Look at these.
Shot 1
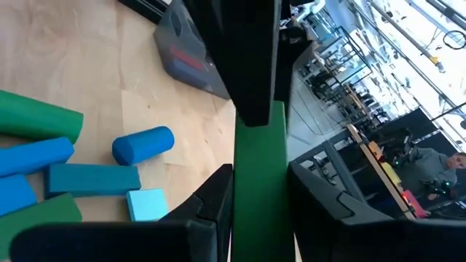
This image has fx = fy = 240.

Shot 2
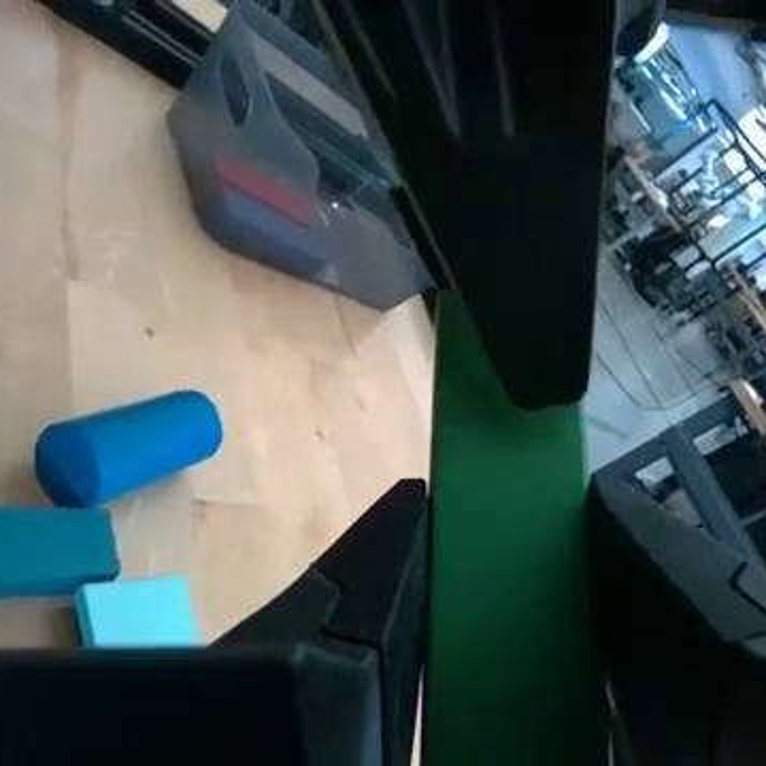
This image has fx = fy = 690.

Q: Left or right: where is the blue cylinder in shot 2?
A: left
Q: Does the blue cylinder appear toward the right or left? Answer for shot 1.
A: left
